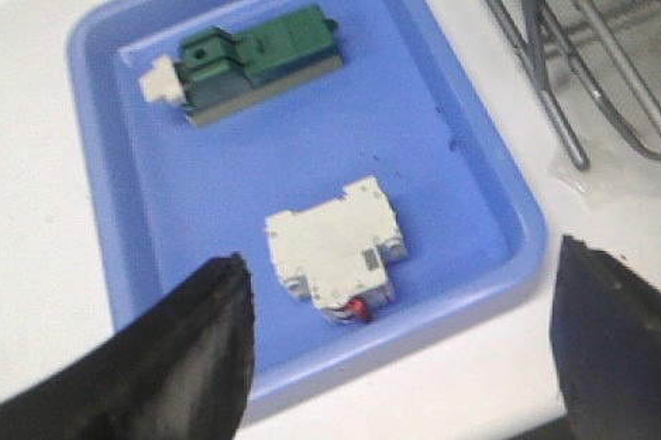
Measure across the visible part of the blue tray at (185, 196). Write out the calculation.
Real size ~ 25.5 cm
Edges: (102, 246), (470, 85)
Size in pixels = sqrt((470 - 102)**2 + (246 - 85)**2) = 402 px
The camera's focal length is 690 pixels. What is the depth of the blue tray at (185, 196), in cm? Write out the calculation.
Distance = focal length * real size / size in pixels = 690 * 25.5 / 402 = 43.8 cm
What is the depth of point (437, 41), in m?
0.470
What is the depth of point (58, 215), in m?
0.488
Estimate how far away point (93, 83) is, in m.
0.507
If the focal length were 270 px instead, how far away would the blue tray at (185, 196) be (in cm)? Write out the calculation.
Distance = focal length * real size / size in pixels = 270 * 25.5 / 402 = 17.1 cm
